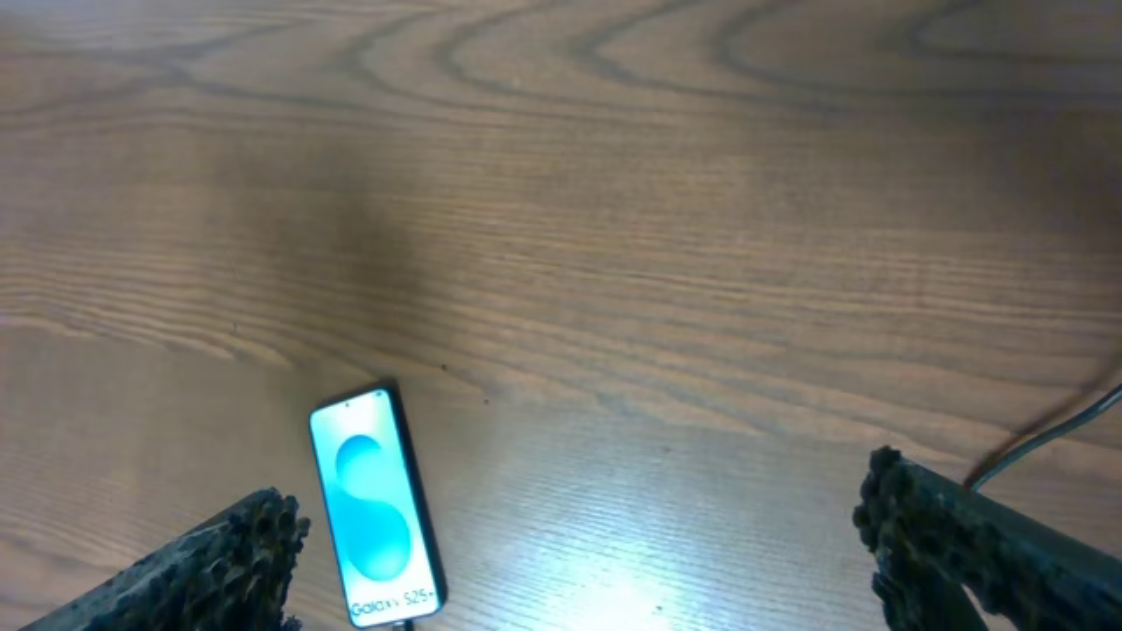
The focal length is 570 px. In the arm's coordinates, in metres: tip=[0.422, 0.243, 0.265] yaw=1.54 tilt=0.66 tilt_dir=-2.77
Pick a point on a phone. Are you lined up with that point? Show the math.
Phone: pixel (391, 572)
Where the gripper would land if it went straight down: (684, 440)
Offset right in the image ~ -0.198 m
Offset up in the image ~ -0.093 m
Image right, in the arm's axes = (cos(yaw), sin(yaw)) = (cos(1.54), sin(1.54)) = (0.031, 1.000)
Image up, in the arm's axes = (-sin(yaw), cos(yaw)) = (-1.000, 0.031)
Move = offset right * image right + offset up * image up = -0.198 * (0.031, 1.000) + (-0.093) * (-1.000, 0.031) = (0.087, -0.201) m
Goal = tip + move = (0.422, 0.243) + (0.087, -0.201) = (0.509, 0.042) m
Distance to move = sqrt(0.087**2 + (-0.201)**2) = 0.219 m
Lined up (within 0.02 m)? 0.219 >= 0.02, so no
